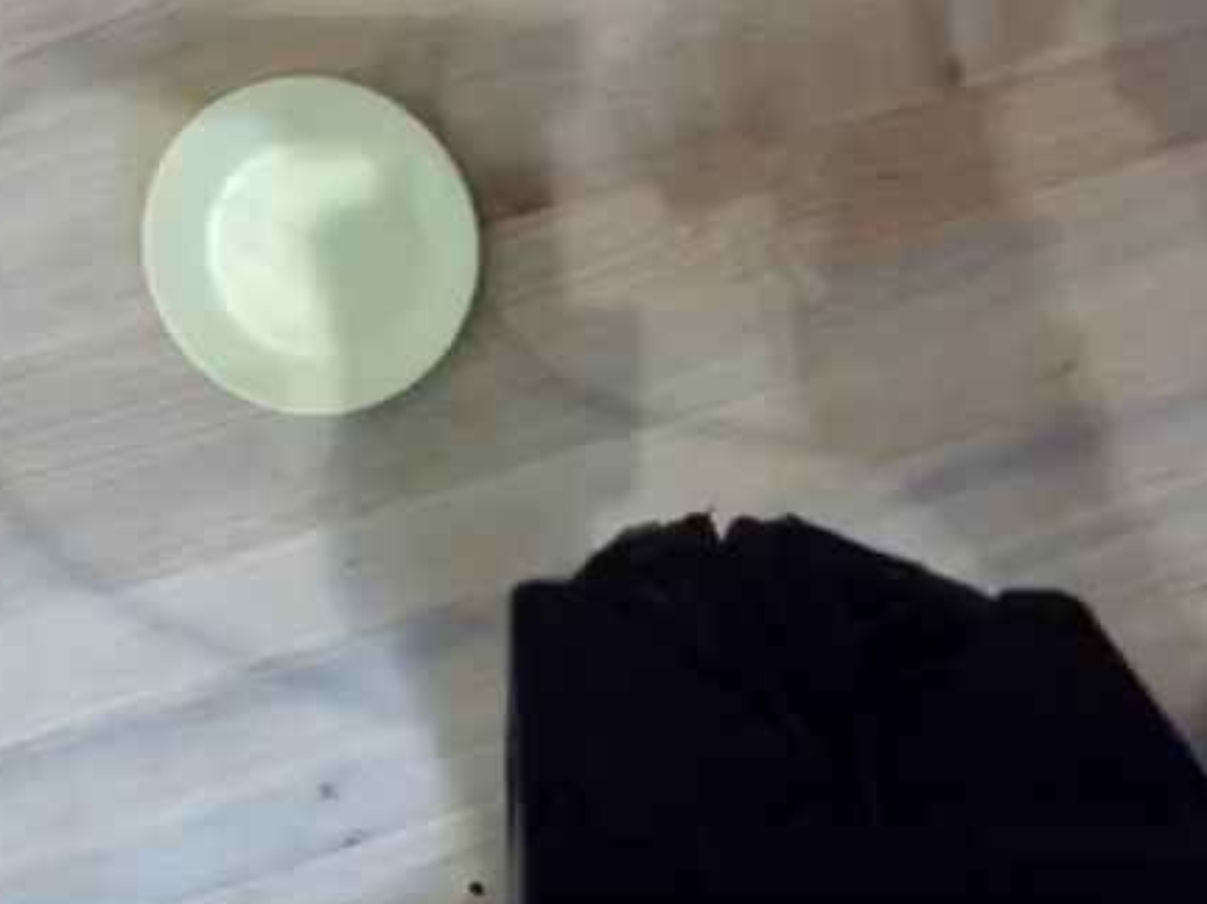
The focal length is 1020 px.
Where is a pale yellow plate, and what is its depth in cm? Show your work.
Pixel: (312, 219)
Endpoints: (310, 76), (310, 412)
Span in the image = 412 - 76 = 336 px
Real span: about 11.5 cm
Distance = focal length * real span / span in the image = 1020 * 11.5 / 336 = 34.9 cm
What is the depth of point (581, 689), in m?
0.145
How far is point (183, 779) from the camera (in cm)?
40.8
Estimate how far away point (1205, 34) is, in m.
0.395
